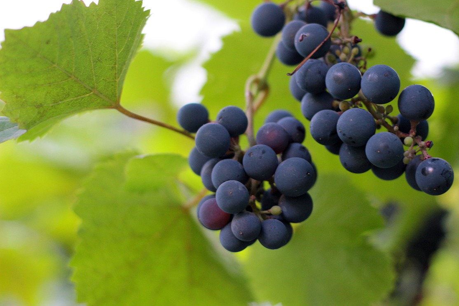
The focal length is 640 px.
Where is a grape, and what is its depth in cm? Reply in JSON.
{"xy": [380, 84], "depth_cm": 23.4}
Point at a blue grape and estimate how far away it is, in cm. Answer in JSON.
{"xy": [356, 126], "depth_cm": 23.5}
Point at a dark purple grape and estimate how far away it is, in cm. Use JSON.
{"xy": [294, 176], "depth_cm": 24.2}
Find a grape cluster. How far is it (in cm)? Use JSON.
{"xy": [250, 176], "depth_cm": 25.3}
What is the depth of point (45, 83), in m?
0.265
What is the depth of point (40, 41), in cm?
25.5
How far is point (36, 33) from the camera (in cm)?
25.3
